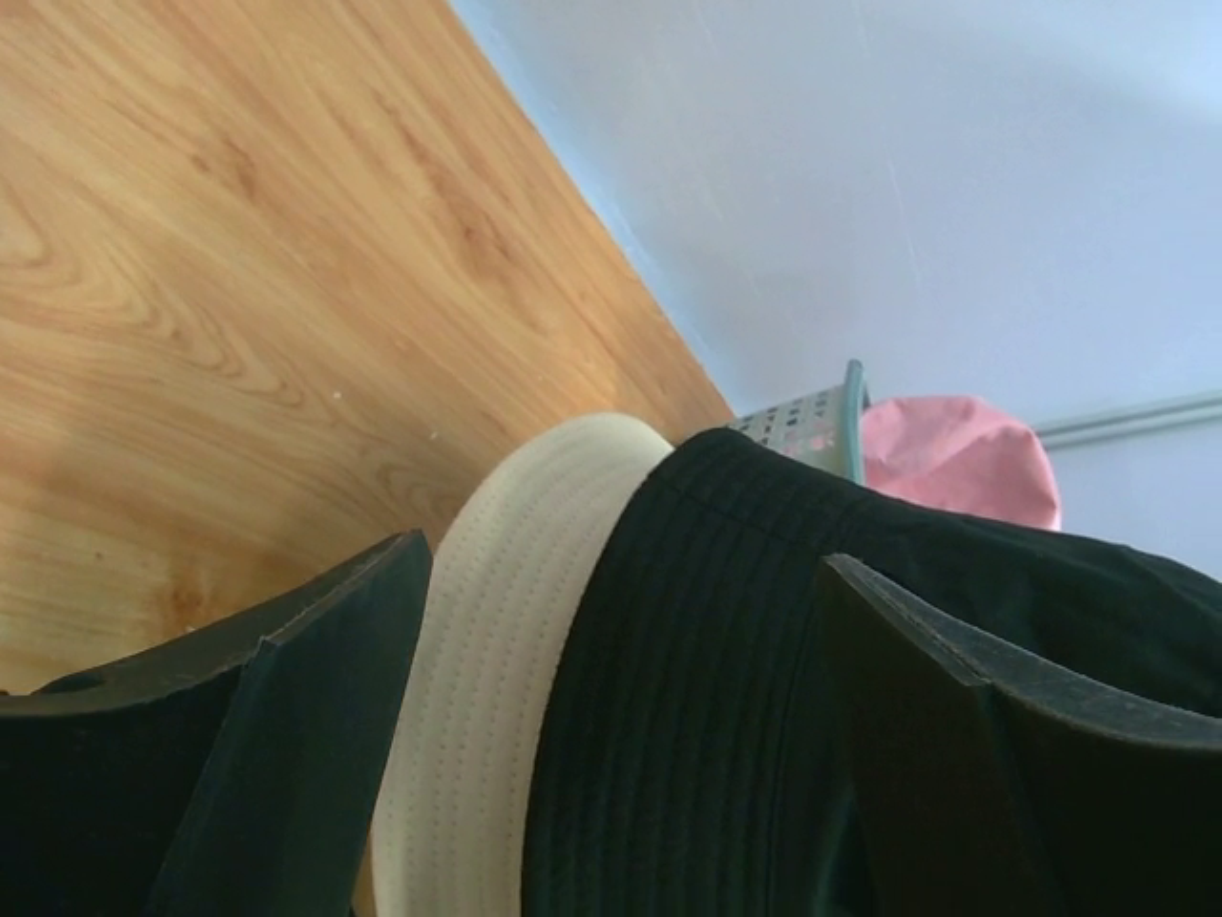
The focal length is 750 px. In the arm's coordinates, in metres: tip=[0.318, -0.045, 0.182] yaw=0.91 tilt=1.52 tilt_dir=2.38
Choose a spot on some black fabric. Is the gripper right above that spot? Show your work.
Black fabric: at (690, 788)
Where the gripper would land: (97, 669)
Error right in the picture: about 0.046 m
Error up in the picture: about -0.035 m
Picture right, in the arm's axes = (cos(yaw), sin(yaw)) = (cos(0.91), sin(0.91)) = (0.614, 0.790)
Picture up, in the arm's axes = (-sin(yaw), cos(yaw)) = (-0.790, 0.614)
Move = error right * picture right + error up * picture up = 0.046 * (0.614, 0.790) + (-0.035) * (-0.790, 0.614) = (0.056, 0.015) m
Target = tip + move = (0.318, -0.045) + (0.056, 0.015) = (0.374, -0.030) m
Length of the move = sqrt(0.056^2 + 0.015^2) = 0.058 m
Lined up (within 0.02 m)? 0.058 >= 0.02, so no
